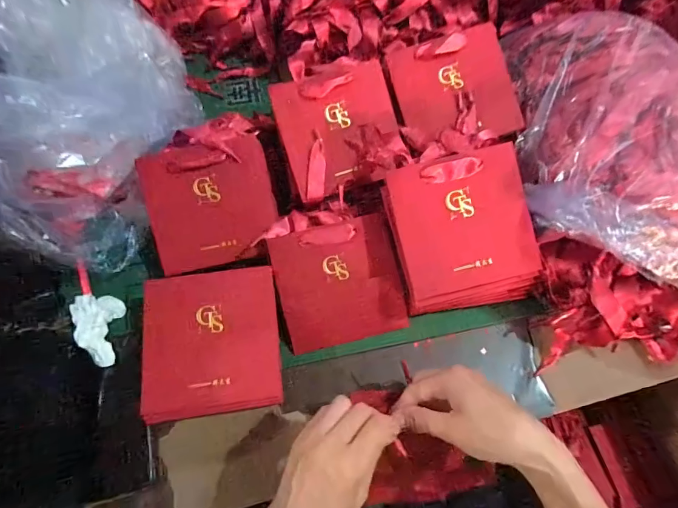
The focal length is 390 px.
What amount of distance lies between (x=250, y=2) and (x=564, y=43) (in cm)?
43.8

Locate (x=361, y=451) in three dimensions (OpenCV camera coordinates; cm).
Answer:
(1.7, 15.0, 29.3)

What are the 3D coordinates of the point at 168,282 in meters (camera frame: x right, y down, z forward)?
(-0.182, 0.030, 0.415)

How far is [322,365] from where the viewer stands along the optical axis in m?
0.443

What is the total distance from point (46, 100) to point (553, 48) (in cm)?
59.7

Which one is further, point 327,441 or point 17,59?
point 17,59

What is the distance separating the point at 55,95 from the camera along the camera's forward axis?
1.430ft

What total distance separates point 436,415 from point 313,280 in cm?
19.4

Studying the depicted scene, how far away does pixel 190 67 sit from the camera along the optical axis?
617mm

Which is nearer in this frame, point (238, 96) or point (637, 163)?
point (637, 163)

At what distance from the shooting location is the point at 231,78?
0.617 meters

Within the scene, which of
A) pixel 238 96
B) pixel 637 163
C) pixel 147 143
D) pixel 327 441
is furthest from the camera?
pixel 238 96

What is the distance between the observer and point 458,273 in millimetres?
411

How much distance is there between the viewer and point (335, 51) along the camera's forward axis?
550 mm

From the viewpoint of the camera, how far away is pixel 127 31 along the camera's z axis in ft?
1.529

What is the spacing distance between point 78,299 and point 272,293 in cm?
23.4

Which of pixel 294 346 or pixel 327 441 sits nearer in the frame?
pixel 327 441

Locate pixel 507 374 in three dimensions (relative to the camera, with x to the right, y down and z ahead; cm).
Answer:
(19.6, 14.0, 44.8)

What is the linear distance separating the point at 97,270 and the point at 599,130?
1.930ft

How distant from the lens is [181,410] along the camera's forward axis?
1.314 ft

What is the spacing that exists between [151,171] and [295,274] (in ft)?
0.649

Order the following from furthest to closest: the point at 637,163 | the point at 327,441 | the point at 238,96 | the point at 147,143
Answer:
1. the point at 238,96
2. the point at 147,143
3. the point at 637,163
4. the point at 327,441

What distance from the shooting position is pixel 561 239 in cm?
40.5
